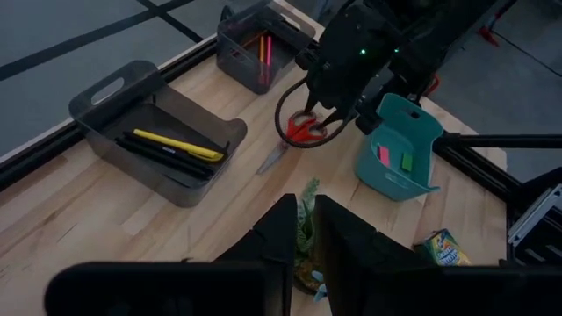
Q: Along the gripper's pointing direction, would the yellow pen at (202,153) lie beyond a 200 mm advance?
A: yes
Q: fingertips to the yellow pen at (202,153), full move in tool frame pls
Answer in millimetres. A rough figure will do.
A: left 135 mm; down 83 mm; forward 318 mm
